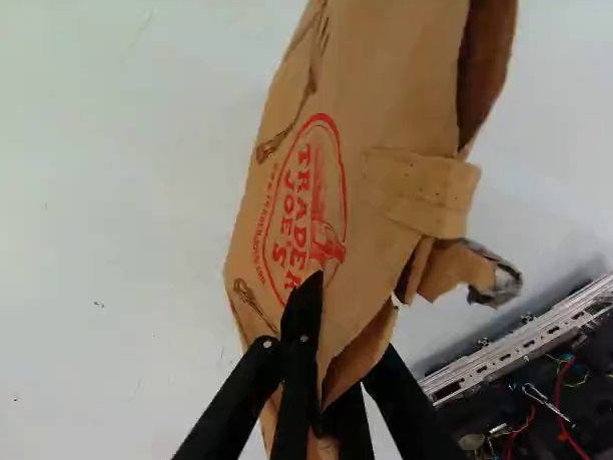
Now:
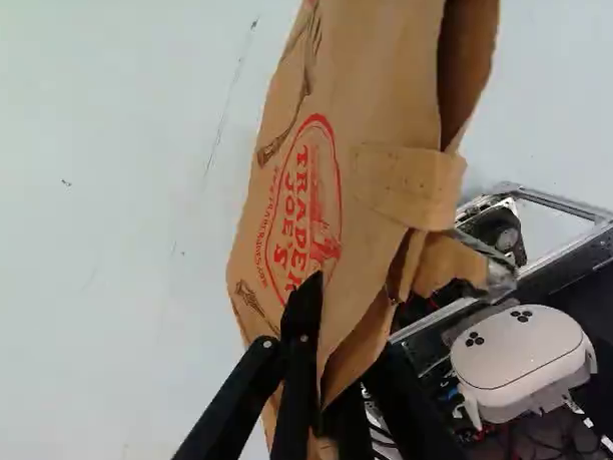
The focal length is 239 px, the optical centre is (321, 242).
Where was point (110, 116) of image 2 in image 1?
[141, 232]
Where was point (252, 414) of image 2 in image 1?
on the gripper
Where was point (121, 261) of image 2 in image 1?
[165, 374]
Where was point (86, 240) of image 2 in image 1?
[127, 357]
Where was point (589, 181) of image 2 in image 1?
out of view
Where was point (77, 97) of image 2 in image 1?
[101, 216]
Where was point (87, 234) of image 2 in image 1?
[127, 351]
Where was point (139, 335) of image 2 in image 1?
hidden
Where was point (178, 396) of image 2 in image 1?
out of view
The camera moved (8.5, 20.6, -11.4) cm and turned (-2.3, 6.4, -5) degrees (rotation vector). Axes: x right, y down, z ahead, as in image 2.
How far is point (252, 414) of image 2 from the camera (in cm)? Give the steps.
Match in image 1: it moves with the camera, so can't triangulate
Depth ~ 10.5 cm
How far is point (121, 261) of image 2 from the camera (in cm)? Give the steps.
Match in image 1: (165, 374)
Lens distortion: small
With the camera's turn undone = (165, 374) rotated by (2.3, -6.4, 5) degrees = (116, 356)
Disparity in y = 356 - 261 = 95 px
Pixels from centre = 356 - 242 = 114 px
Depth = (focal length * move down - pixels from centre * move ahead) / disparity = (239 * 20.6 - 114 * (-11.4)) / 95 = (4923.4 - (-1299.6)) / 95 = 6223 / 95 = 65.5 cm
